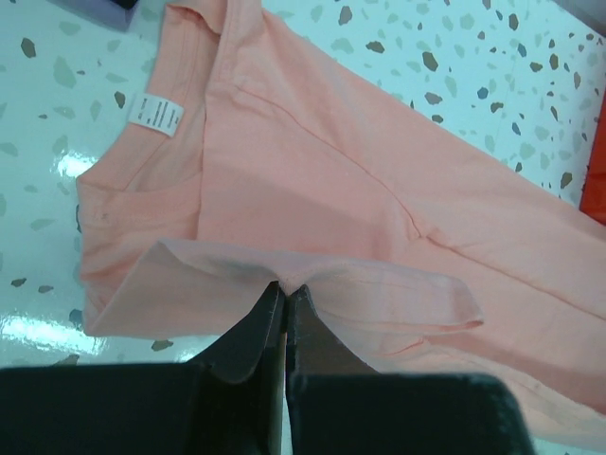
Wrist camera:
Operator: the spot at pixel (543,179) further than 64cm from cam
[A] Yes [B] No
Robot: B
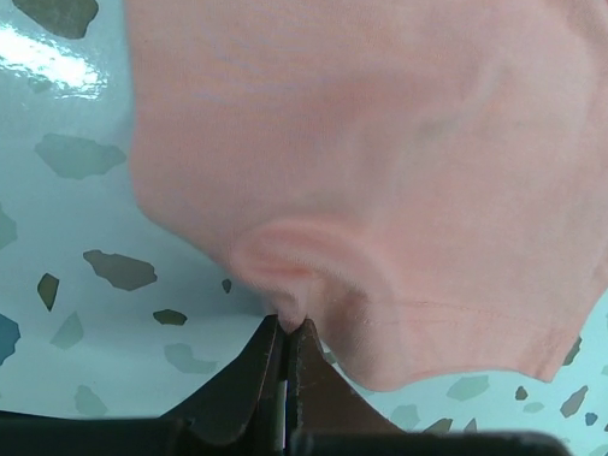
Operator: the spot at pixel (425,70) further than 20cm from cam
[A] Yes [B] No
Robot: B
